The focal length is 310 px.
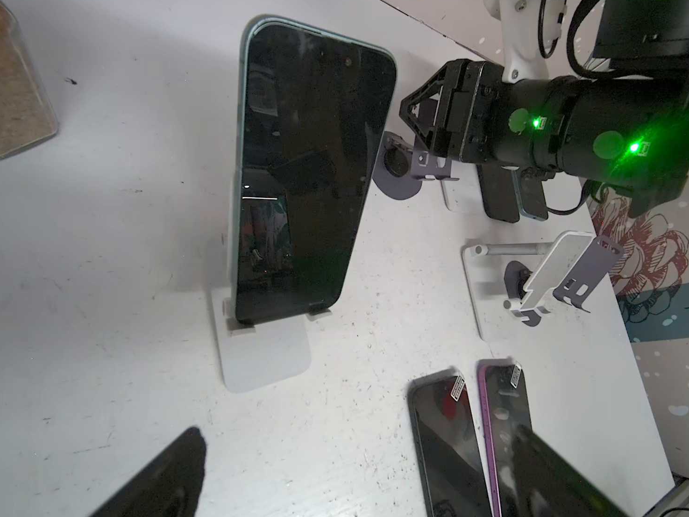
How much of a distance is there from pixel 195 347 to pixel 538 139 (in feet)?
0.90

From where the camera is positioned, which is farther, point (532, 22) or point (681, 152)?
point (532, 22)

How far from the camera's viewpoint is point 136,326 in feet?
0.70

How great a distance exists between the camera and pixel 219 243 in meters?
0.25

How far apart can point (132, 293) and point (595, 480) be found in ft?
1.83

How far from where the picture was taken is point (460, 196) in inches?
16.29

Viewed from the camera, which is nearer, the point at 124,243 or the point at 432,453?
the point at 124,243

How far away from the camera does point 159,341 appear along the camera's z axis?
0.713ft

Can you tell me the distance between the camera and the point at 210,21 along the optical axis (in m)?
0.31

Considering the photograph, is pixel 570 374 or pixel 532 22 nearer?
pixel 532 22

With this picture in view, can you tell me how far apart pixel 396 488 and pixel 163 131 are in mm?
336

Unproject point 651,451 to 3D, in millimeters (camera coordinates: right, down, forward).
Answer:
(484, 284, 478)

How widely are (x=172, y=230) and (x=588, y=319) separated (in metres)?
0.59

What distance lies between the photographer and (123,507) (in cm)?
6.7

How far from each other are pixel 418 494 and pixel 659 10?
1.123 ft

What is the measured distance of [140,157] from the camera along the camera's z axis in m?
0.24

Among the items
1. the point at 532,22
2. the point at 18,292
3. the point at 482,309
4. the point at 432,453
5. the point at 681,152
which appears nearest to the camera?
the point at 681,152

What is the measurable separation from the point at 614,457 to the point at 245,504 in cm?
50.5

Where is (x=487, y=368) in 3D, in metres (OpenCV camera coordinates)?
(0.159, 0.114, 0.343)

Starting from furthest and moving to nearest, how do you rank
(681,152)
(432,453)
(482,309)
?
1. (482,309)
2. (432,453)
3. (681,152)

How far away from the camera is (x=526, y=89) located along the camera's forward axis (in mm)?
222

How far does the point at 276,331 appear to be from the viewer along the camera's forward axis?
0.810 ft

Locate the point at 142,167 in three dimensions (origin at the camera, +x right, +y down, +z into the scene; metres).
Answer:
(-0.151, -0.064, 0.243)
